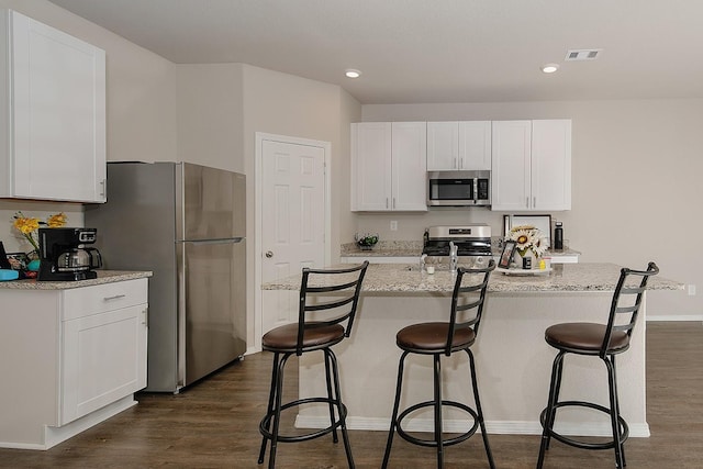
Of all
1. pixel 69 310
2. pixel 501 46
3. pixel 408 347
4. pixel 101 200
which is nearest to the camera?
pixel 408 347

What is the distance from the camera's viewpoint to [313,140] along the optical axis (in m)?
4.98

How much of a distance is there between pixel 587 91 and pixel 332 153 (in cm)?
279

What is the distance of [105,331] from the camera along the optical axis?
2.96 meters

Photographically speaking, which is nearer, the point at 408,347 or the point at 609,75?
the point at 408,347

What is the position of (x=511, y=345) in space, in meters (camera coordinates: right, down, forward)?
(0.87, 0.61, 2.77)

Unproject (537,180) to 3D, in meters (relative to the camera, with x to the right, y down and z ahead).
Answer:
(2.00, -0.58, 5.44)

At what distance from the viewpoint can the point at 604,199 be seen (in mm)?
5832

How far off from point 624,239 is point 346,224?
3209mm

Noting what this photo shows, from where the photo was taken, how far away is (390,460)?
2.47 m

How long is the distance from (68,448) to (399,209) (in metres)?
3.86

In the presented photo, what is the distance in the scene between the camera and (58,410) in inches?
104

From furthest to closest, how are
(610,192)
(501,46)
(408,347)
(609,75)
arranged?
(610,192) > (609,75) > (501,46) > (408,347)

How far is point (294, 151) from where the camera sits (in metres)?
4.85

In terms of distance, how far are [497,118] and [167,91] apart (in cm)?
363

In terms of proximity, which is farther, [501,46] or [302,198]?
[302,198]

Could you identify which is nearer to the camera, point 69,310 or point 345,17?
point 69,310

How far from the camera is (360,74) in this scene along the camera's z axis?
4.74 m

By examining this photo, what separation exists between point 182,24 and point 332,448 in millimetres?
2990

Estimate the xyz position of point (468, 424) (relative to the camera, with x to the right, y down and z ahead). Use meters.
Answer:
(0.64, 1.05, 2.79)

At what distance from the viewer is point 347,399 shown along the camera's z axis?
2.83 m

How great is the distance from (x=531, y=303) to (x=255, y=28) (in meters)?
2.66

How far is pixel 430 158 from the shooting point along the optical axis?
18.2 ft
